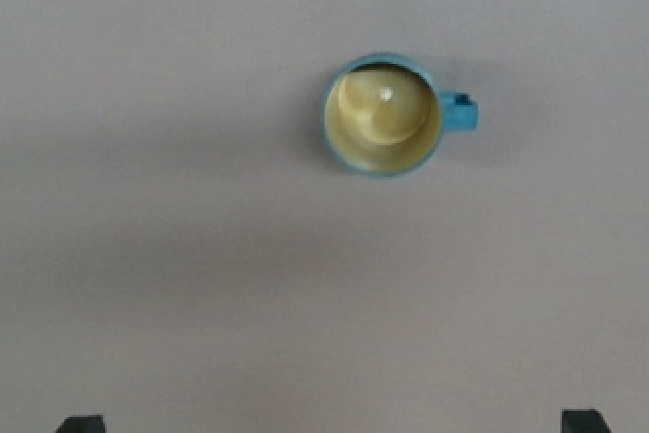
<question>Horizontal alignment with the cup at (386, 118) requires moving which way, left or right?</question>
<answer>right</answer>
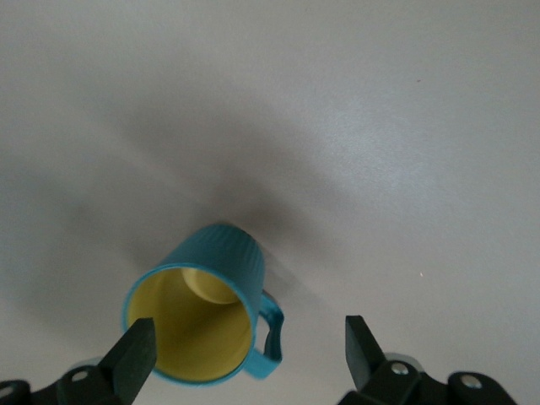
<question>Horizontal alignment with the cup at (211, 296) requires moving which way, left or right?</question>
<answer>left</answer>
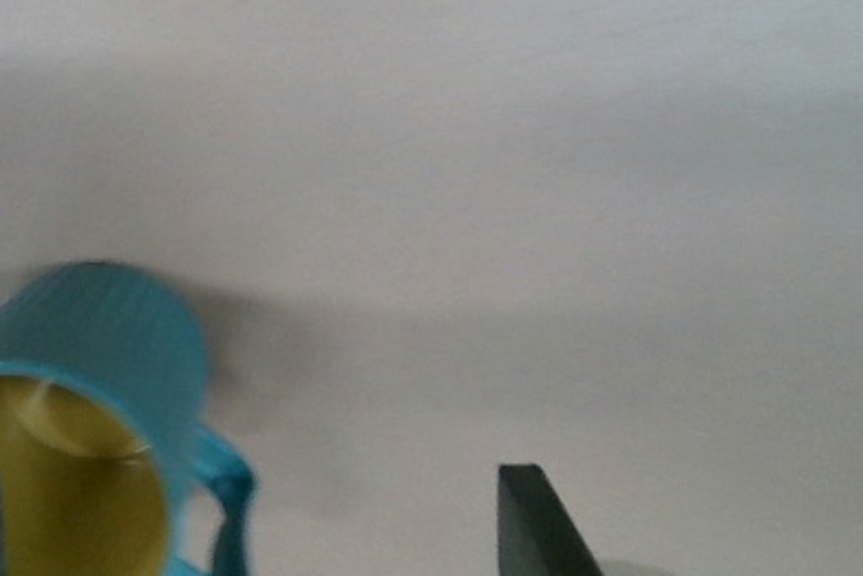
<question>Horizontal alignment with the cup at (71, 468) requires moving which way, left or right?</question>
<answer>left</answer>
